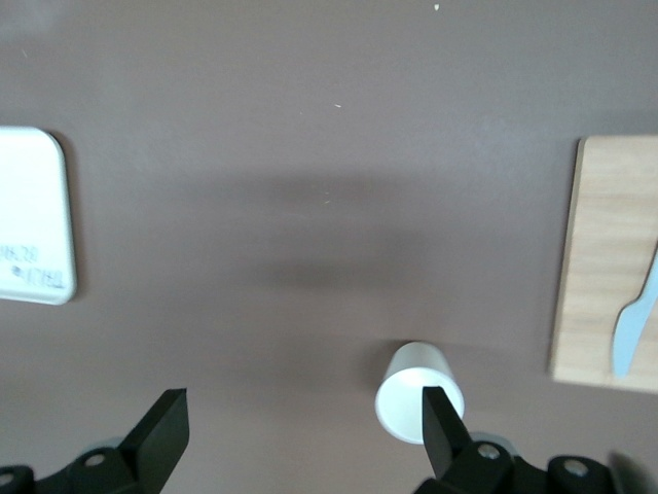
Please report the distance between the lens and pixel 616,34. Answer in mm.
around 344 millimeters

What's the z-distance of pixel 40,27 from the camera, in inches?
around 18.1 inches

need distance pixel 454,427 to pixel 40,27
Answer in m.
around 0.595 meters

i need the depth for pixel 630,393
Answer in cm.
around 39.6 centimeters

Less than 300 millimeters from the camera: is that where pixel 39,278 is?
no

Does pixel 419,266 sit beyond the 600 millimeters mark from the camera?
no

